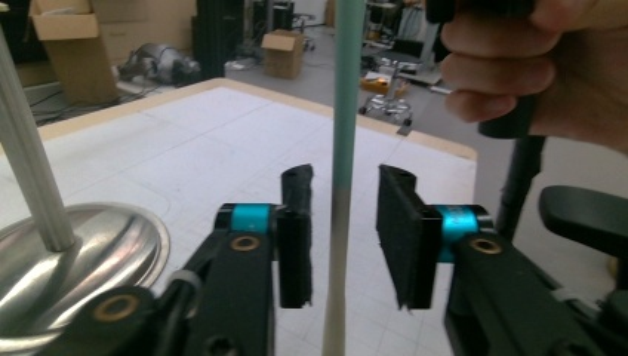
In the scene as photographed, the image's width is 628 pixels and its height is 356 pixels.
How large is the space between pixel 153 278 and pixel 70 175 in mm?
191

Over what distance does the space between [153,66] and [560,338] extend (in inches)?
101.68

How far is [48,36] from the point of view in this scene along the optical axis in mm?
1651

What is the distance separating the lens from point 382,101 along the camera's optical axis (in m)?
2.35

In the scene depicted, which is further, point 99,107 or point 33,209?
point 99,107

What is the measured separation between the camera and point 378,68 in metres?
2.96

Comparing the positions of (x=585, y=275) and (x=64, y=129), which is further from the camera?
(x=585, y=275)

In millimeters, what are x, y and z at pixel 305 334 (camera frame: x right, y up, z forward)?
(-6, -110, 226)

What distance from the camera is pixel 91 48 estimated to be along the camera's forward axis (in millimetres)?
1790

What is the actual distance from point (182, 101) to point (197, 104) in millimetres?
27

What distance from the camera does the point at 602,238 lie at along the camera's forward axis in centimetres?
28.8

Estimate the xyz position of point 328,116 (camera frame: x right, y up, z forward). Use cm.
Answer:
(2.5, 11.1, 58.1)

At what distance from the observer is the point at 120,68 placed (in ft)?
7.62

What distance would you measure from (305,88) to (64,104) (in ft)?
5.34

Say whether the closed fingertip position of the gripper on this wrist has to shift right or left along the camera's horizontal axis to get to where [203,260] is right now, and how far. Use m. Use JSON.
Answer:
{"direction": "left", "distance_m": 0.034}

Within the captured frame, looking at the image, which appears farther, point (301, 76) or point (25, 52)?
point (301, 76)

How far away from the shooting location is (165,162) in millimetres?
391

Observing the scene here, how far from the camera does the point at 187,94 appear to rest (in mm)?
597

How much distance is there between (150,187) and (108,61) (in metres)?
1.98

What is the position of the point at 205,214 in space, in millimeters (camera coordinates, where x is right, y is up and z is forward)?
(-109, -36, 320)

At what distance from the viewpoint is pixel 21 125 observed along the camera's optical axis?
191 mm

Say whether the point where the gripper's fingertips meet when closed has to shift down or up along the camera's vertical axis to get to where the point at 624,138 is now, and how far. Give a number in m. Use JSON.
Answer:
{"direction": "up", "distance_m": 0.026}

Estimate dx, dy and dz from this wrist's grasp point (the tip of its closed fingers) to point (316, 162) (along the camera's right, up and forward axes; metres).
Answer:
(-0.007, 0.028, 0.320)

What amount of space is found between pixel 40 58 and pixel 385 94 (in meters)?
2.29

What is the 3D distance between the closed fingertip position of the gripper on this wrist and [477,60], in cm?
9.2

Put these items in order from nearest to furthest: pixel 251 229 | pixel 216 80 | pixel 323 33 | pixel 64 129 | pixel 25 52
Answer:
pixel 251 229 < pixel 64 129 < pixel 216 80 < pixel 25 52 < pixel 323 33

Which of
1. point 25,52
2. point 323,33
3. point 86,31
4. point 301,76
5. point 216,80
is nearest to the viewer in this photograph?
point 216,80
